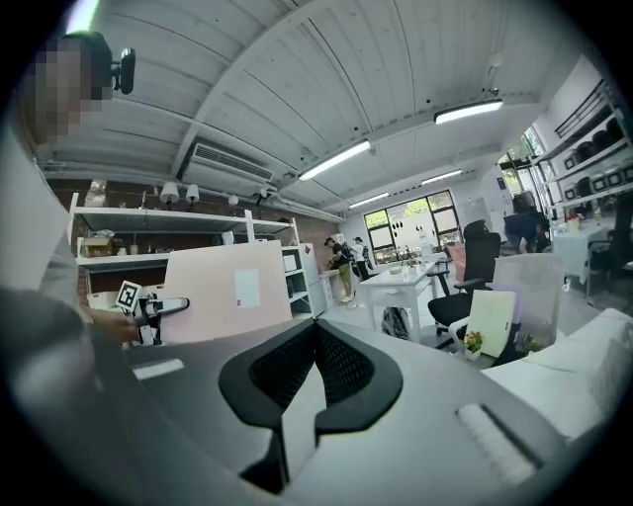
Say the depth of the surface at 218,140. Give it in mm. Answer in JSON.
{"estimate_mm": 1549}
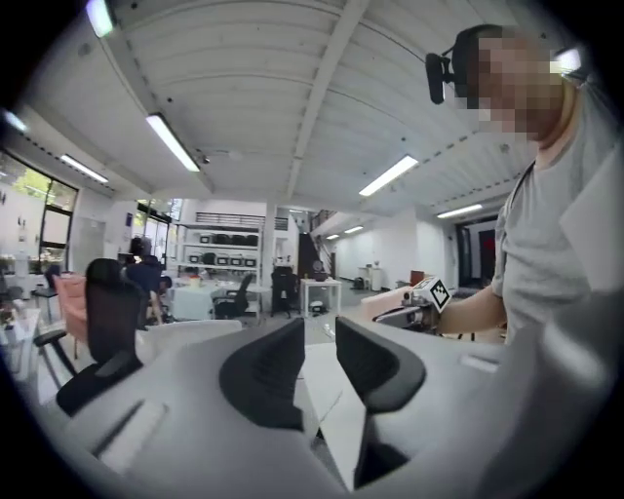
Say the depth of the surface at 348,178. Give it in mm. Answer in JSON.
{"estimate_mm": 2856}
